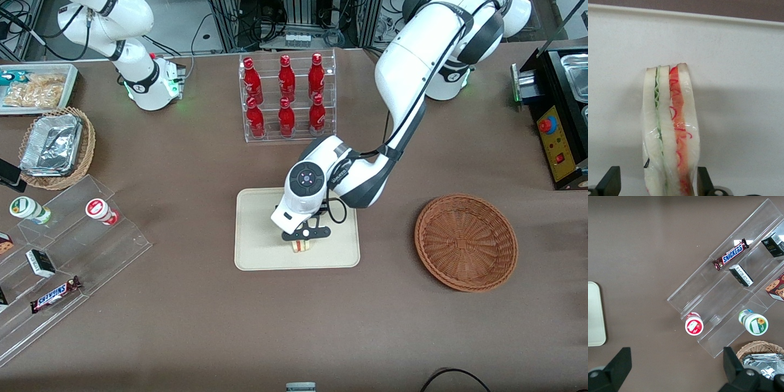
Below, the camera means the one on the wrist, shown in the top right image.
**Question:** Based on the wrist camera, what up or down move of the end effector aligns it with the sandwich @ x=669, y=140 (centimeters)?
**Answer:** That's 3.4 cm up, gripper frame.

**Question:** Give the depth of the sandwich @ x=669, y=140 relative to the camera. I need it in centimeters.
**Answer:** Its depth is about 14.6 cm.

